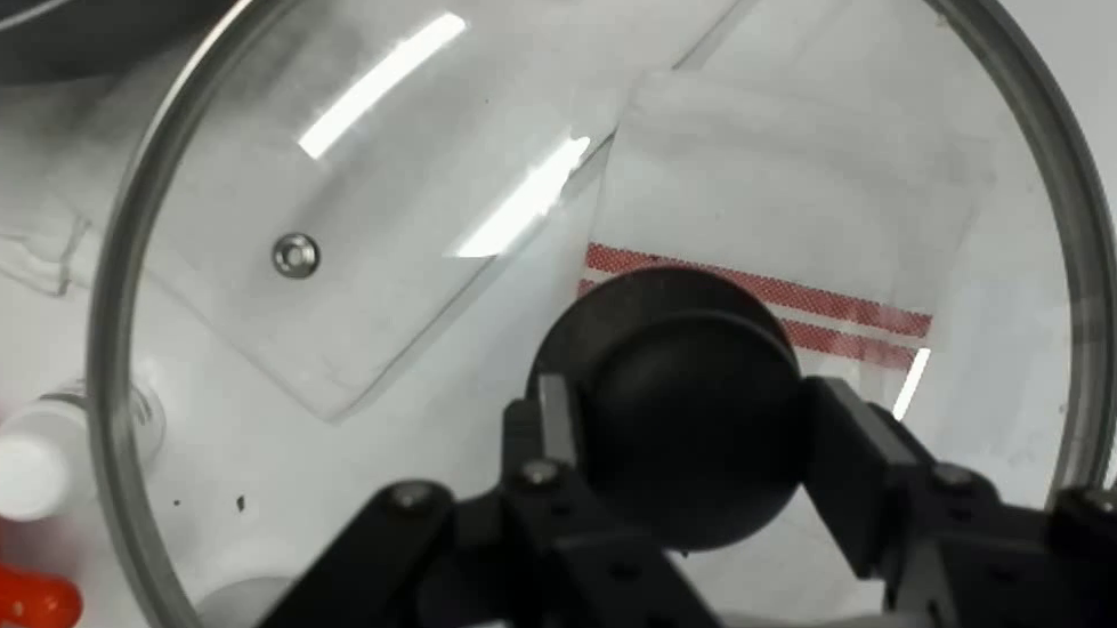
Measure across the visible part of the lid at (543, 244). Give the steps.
Actual size ≈ 24.3 cm
Endpoints: (89, 342), (1078, 131)
Size in pixels = sqrt((1078 - 89)^2 + (342 - 131)^2) = 1011 px
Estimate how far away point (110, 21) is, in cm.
22.2
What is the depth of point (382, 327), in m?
0.329
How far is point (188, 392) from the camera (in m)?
0.328
